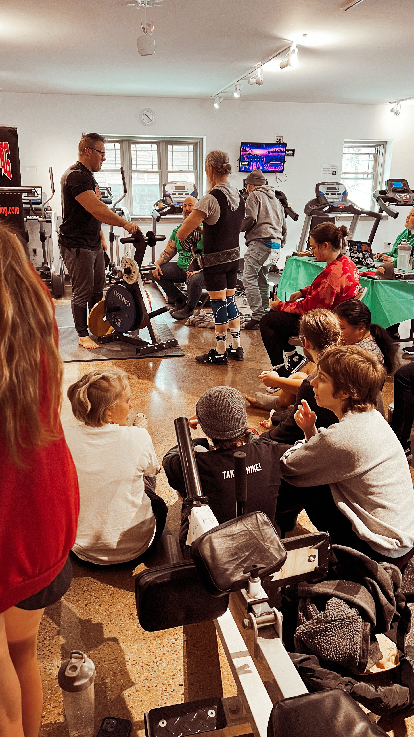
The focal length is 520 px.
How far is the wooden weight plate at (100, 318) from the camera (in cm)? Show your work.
Edge pixels: (98, 302), (109, 334)
Real span ≈ 32.7 cm
Span in the image = √((109 - 98)² + (334 - 302)²) = 34 px
Depth = focal length · real span / span in the image = 520 · 32.7 / 34 = 500.1 cm
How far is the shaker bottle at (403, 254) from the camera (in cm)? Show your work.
Edge pixels: (404, 239), (404, 269)
Real span ≈ 24.2 cm
Span in the image = 269 - 239 = 30 px
Depth = focal length · real span / span in the image = 520 · 24.2 / 30 = 419.5 cm
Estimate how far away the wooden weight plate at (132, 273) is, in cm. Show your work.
Edge pixels: (128, 257), (132, 283)
Real span ≈ 23.8 cm
Span in the image = √((132 - 128)² + (283 - 257)²) = 26 px
Depth = focal length · real span / span in the image = 520 · 23.8 / 26 = 476.0 cm
